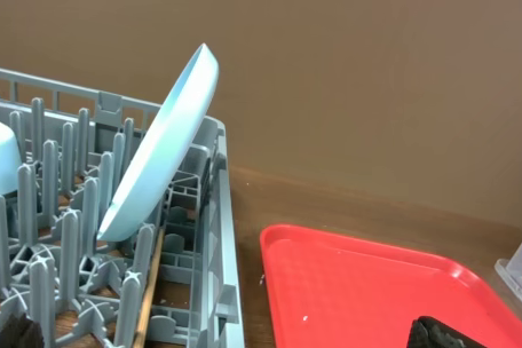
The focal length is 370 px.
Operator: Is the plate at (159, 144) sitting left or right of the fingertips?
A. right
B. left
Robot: B.
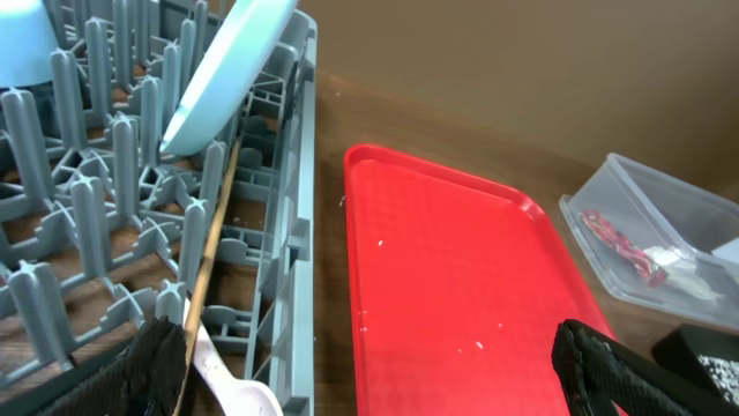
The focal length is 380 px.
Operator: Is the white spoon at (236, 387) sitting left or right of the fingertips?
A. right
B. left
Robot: B.
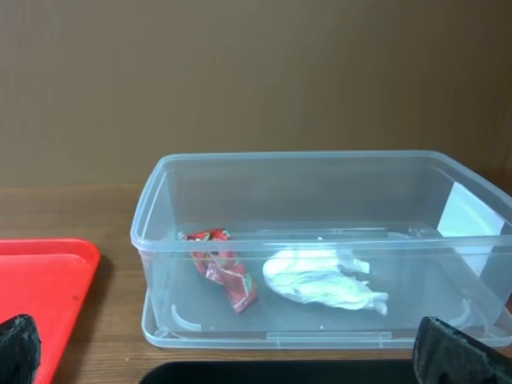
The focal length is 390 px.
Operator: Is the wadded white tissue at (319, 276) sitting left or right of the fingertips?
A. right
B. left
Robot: A.
